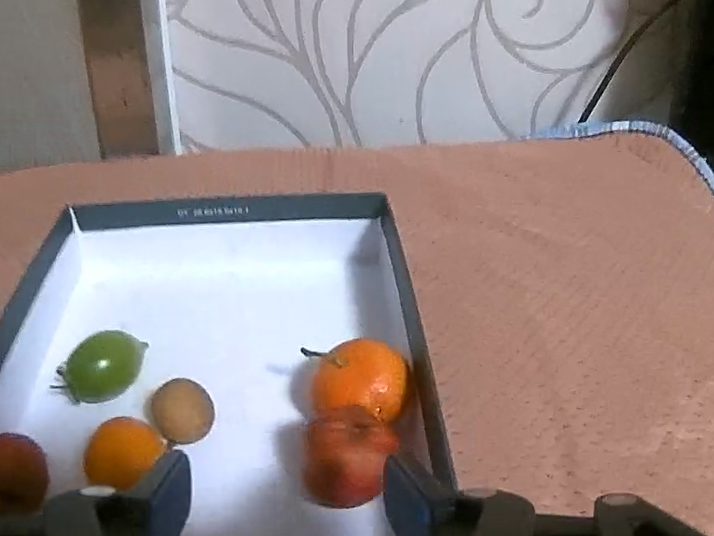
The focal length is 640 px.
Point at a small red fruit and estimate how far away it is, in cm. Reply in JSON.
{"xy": [350, 445], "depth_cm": 20.8}
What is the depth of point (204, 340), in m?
0.301
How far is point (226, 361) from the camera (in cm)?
29.1
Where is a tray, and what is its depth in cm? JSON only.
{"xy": [226, 286], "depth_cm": 33.4}
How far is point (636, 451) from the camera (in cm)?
23.9
